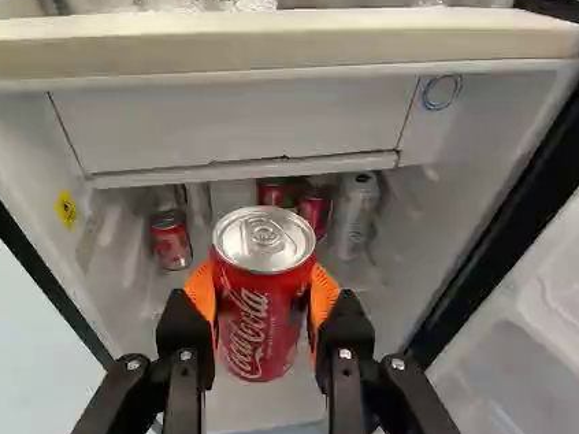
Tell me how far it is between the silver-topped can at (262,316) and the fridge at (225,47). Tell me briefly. About 15.3cm.
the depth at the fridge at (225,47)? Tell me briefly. I'd say 19.0cm.
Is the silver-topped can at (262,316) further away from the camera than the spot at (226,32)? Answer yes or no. No
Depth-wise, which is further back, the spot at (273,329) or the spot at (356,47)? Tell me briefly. I think the spot at (356,47).
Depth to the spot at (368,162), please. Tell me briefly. It's about 38.3cm away.
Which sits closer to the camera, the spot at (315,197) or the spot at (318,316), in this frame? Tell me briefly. Pretty sure it's the spot at (318,316).
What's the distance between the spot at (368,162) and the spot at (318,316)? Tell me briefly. Best guess: 27.9cm.
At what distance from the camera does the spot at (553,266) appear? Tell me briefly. The spot at (553,266) sits about 24.8cm away.
